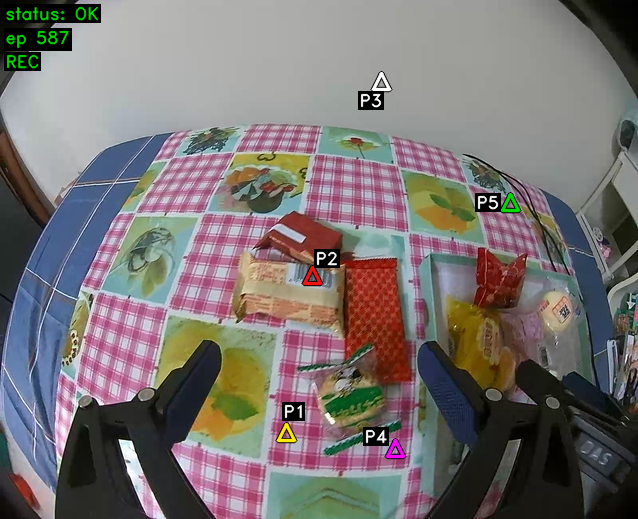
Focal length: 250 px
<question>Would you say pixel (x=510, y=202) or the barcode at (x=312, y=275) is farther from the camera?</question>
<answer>Pixel (x=510, y=202) is more distant.</answer>
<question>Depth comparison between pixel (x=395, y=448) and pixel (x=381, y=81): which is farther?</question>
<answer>pixel (x=381, y=81)</answer>
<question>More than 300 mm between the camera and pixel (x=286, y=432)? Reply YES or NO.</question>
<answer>NO</answer>
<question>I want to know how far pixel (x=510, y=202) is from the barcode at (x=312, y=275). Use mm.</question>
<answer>Roughly 382 mm in a straight line.</answer>
